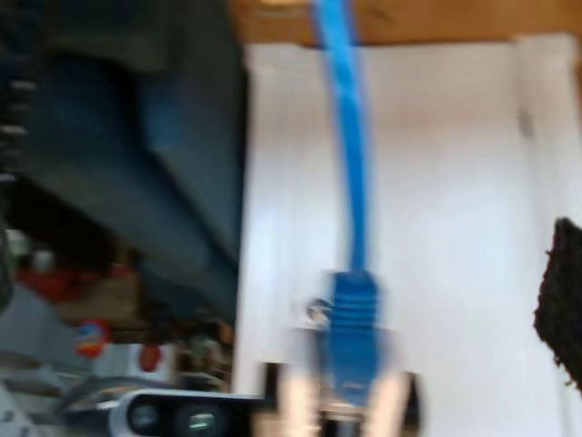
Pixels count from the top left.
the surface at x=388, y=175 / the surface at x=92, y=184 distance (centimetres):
96
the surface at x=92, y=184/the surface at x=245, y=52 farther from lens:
surface at x=245, y=52
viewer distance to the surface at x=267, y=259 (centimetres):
167
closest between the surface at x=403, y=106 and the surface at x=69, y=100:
surface at x=69, y=100
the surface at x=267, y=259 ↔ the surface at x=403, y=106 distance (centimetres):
66
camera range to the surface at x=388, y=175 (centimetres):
172
